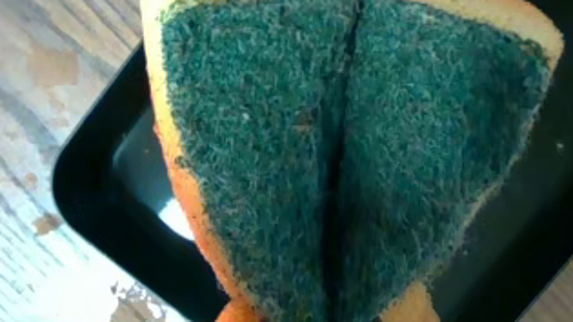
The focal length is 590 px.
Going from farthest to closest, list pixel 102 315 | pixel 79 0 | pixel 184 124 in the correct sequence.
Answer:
pixel 102 315, pixel 79 0, pixel 184 124

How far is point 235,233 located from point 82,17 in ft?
0.77

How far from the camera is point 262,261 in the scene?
0.07 meters

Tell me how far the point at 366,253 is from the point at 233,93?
2.6 cm

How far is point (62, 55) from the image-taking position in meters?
0.28

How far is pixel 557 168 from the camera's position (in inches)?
10.11

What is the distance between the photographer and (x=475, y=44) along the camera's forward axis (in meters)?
0.07

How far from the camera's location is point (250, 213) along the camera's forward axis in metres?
0.07

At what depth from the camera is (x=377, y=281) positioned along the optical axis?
0.247 feet

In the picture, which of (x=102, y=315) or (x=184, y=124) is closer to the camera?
(x=184, y=124)

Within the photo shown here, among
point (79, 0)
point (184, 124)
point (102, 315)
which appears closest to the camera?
point (184, 124)

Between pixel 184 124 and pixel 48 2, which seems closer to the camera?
pixel 184 124

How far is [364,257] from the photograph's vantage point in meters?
0.08

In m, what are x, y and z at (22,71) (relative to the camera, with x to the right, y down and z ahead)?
(-0.125, -0.043, 0.285)

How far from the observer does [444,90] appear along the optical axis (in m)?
0.07

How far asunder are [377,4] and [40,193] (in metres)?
0.26

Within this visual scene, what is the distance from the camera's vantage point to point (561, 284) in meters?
0.27

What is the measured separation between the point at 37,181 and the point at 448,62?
0.26m

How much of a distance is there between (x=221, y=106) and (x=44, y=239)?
25.1cm

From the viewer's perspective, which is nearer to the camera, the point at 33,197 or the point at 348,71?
the point at 348,71

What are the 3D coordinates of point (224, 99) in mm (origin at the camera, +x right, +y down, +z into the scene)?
(-8, -8, 73)

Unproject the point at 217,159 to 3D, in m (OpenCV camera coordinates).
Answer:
(-0.008, 0.000, 0.073)
